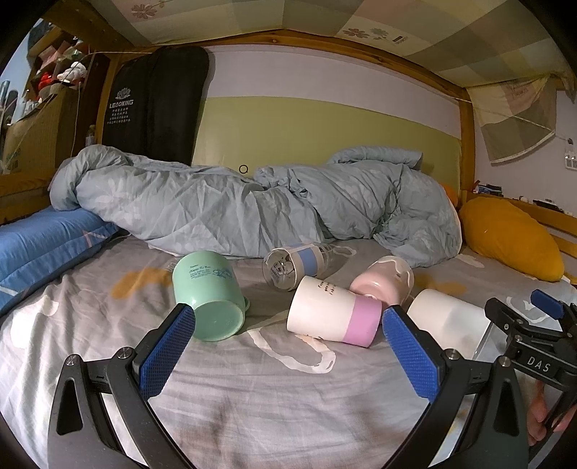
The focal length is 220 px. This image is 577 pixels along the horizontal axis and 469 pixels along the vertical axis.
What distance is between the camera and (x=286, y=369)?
0.683 ft

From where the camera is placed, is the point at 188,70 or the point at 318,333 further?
the point at 188,70

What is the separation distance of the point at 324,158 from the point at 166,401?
3.234ft

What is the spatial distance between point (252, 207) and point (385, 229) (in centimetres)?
48.2

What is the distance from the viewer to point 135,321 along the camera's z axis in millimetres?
228

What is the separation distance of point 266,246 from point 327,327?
0.295 meters

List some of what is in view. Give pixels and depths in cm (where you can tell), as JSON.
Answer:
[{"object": "clear bottle", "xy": [294, 265]}, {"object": "green mug", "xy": [209, 290], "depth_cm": 22.7}, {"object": "pink-banded cup", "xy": [333, 313], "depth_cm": 24.4}, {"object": "rumpled duvet", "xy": [252, 209], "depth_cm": 52.0}]

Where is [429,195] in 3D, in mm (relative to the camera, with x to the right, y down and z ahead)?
(541, -171, 704)

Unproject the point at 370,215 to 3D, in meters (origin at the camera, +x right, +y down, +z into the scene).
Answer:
(0.265, -0.081, 0.671)

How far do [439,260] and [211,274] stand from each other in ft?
1.930

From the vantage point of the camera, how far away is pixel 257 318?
0.299 metres

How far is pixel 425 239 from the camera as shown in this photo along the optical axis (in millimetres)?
542

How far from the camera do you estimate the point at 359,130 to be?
909 millimetres

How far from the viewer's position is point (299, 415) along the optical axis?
0.149 m

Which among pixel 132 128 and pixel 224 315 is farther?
pixel 132 128

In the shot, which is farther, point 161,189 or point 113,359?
point 161,189

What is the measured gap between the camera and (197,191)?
497 millimetres

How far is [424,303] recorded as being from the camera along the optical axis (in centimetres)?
22.9
